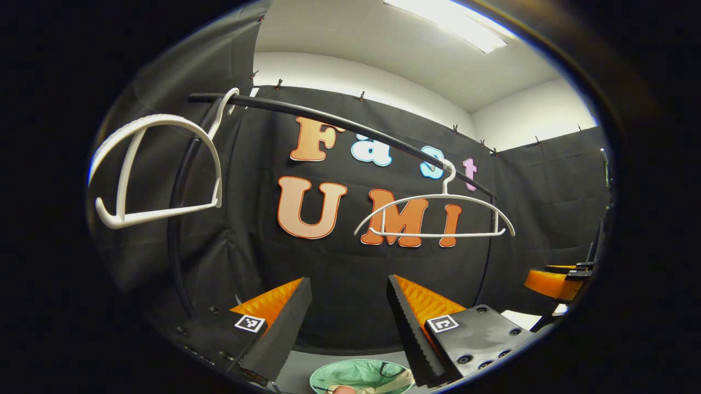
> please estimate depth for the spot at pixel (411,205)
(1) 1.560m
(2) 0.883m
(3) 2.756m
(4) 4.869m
(2) 0.883m
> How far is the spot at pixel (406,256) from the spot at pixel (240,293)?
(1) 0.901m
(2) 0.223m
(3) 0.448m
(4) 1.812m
(1) 0.901m
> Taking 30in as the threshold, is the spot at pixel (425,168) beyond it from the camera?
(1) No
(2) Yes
(2) Yes
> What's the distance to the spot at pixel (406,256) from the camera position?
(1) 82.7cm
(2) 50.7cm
(1) 82.7cm
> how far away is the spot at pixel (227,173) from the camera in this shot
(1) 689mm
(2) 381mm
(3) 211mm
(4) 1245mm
(1) 689mm
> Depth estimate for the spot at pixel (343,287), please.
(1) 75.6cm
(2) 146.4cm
(1) 75.6cm
